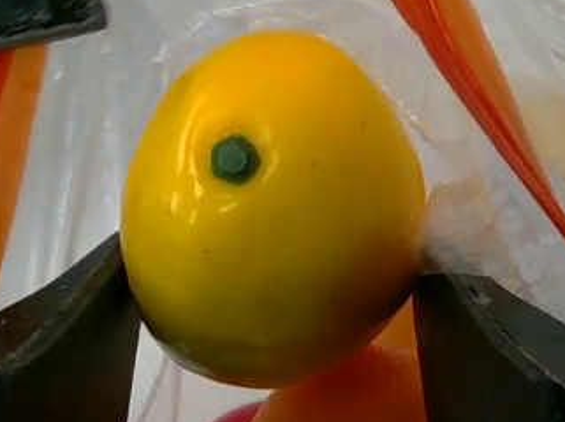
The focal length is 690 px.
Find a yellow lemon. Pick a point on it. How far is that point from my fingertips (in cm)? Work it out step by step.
Where the fingertips would meet: at (280, 249), depth ≈ 14.9 cm
Yellow lemon: at (275, 194), depth ≈ 10.0 cm
Ahead = object depth − fingertip depth = 10.0 − 14.9 = -4.9 cm
Right of the fingertips ≈ 0.1 cm
Down from the fingertips ≈ -1.5 cm
Straight-line distance = √(ahead² + right² + down²) = √((-4.9)² + 0.1² + (-1.5)²) = 5.1 cm
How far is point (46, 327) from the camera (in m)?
0.09
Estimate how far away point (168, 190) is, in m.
0.10
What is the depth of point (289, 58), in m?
0.11
